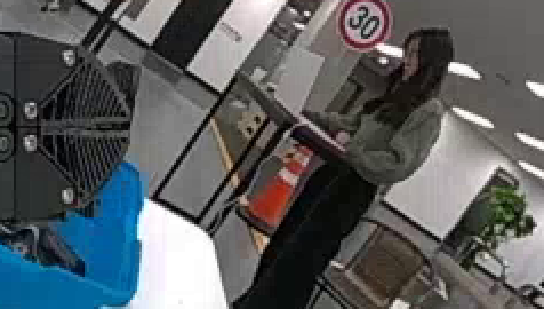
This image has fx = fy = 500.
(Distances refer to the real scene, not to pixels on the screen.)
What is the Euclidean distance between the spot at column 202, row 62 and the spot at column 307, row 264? 15.8 feet
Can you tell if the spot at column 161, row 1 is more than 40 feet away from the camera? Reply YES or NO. NO
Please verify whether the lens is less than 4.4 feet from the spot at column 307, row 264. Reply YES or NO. NO
